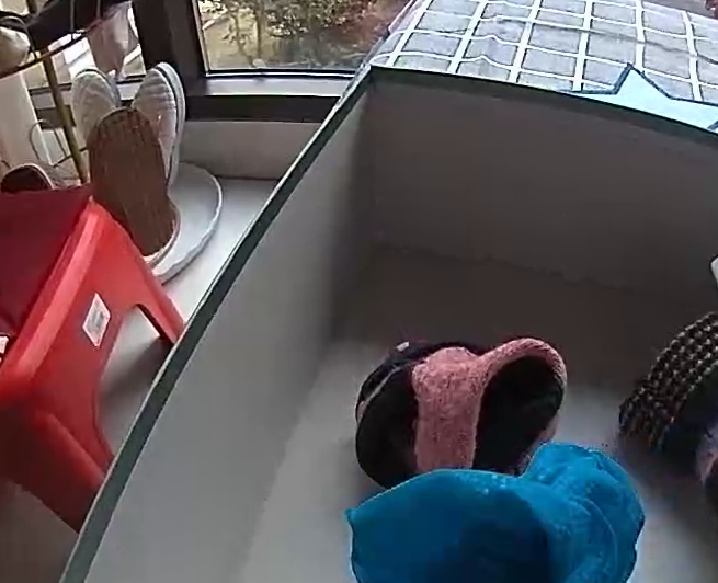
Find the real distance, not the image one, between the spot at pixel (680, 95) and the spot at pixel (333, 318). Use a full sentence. The Euclidean distance from the spot at pixel (680, 95) to the spot at pixel (333, 318) measures 31.4 cm.
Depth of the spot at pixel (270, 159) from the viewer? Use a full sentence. From the lens, the spot at pixel (270, 159) is about 129.9 cm away.
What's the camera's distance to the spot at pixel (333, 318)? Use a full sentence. The z-distance from the camera to the spot at pixel (333, 318) is 28.1 cm.
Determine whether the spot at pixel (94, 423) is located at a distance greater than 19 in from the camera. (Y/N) Y
